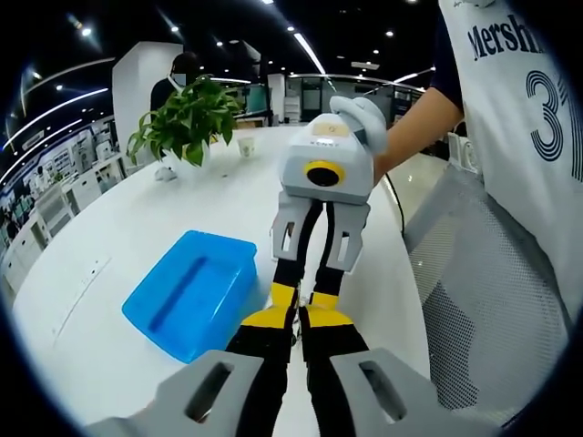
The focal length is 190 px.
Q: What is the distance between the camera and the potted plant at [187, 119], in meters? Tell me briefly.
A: It's roughly 0.399m from the lens.
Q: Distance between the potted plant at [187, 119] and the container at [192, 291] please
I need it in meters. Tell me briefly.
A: roughly 0.426m
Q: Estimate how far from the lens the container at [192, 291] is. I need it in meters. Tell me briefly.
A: Roughly 0.232m.
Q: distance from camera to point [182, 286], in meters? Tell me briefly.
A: About 0.237m from the camera.
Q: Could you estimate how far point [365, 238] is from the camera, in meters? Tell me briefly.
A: Maybe 0.329m.
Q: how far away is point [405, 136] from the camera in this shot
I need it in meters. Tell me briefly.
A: It's about 0.211m away.
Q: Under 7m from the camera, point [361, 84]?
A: yes
